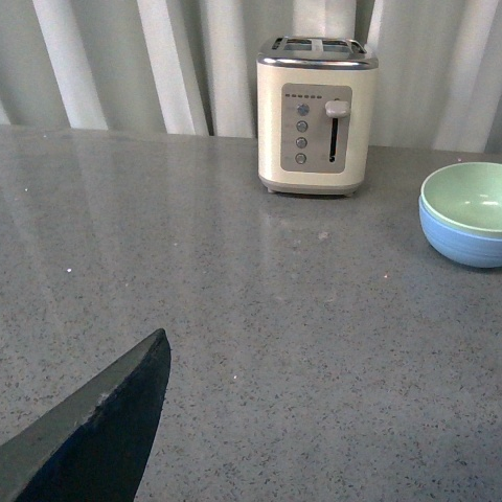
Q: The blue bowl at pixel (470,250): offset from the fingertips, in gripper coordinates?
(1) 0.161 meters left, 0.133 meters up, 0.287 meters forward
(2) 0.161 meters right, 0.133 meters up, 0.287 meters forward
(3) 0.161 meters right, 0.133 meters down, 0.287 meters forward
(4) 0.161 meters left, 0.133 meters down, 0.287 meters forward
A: (3)
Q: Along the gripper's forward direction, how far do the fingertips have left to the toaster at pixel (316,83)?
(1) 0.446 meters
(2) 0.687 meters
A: (1)
